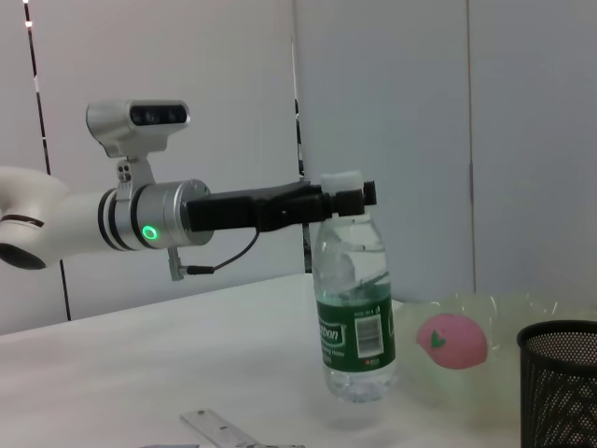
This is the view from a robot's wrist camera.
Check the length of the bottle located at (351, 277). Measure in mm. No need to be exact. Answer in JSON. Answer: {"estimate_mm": 148}
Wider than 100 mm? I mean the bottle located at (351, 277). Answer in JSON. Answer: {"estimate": false}
